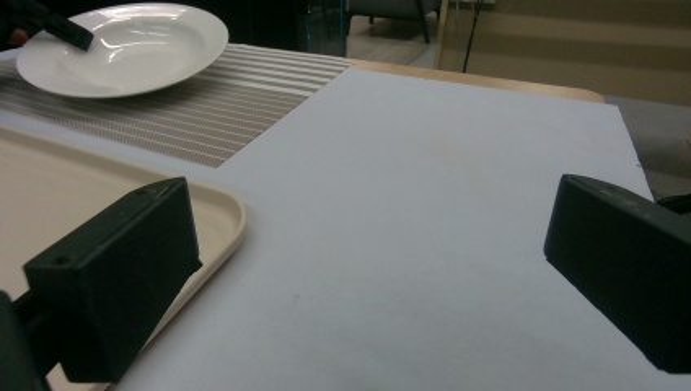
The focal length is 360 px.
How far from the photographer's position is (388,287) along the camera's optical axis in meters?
0.181

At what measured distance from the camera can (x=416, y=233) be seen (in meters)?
0.213

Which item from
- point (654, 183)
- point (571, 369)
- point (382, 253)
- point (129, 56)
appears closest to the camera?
point (571, 369)

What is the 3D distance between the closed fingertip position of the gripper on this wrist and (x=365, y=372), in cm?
7.5

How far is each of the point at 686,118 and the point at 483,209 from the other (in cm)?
248.8

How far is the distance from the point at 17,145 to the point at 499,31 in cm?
144.9

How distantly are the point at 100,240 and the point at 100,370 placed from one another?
2.2 centimetres

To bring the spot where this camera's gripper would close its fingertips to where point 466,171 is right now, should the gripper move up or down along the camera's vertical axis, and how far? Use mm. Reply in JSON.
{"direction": "up", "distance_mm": 24}

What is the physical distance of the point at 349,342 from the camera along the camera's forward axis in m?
0.158

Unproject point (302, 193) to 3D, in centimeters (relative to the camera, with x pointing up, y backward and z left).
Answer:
(0.2, -24.6, 2.9)

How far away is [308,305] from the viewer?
0.572 ft

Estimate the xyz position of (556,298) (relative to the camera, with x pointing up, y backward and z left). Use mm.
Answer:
(-51, -172, -104)

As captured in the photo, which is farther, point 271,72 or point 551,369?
point 271,72

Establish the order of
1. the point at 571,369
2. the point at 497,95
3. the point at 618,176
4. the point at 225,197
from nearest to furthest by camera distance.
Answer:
the point at 571,369, the point at 225,197, the point at 618,176, the point at 497,95

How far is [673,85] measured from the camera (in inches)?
47.23

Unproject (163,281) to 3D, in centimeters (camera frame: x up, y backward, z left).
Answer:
(-1.8, -7.5, 3.9)

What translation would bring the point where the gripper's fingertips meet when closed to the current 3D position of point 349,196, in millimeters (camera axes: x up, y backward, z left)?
(6, -131, 6)

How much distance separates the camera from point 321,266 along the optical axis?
194 millimetres

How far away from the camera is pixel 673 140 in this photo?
1.734 metres

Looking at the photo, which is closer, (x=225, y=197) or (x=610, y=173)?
(x=225, y=197)

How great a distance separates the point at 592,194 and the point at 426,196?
166 mm

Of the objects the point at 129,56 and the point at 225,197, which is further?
the point at 129,56

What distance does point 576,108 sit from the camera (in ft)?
1.157

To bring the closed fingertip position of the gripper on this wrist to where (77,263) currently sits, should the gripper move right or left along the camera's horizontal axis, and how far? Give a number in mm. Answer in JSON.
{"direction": "left", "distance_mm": 50}

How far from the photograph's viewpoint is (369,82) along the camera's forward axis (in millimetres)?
417

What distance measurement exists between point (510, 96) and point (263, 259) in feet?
1.047

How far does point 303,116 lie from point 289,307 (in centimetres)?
21.5
